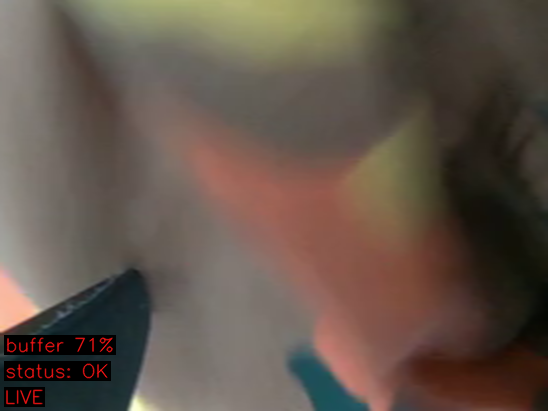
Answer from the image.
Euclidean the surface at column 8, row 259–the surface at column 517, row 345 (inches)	4.4
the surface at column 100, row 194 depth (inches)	6.1
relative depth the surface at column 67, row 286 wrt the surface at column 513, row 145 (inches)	2.4
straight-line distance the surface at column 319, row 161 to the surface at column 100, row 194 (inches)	2.3
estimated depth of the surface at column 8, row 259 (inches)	7.0
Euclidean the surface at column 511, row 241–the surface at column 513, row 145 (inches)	0.7
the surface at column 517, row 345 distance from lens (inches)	5.2
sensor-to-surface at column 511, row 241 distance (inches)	4.7
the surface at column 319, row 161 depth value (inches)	4.4
